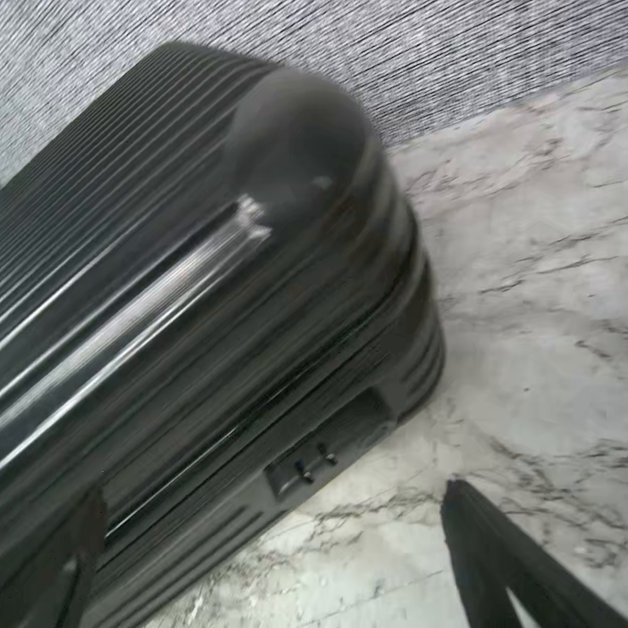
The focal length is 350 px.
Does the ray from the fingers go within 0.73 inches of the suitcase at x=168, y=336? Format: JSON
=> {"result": false}
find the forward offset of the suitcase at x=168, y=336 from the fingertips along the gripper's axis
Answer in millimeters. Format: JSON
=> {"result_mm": 46}
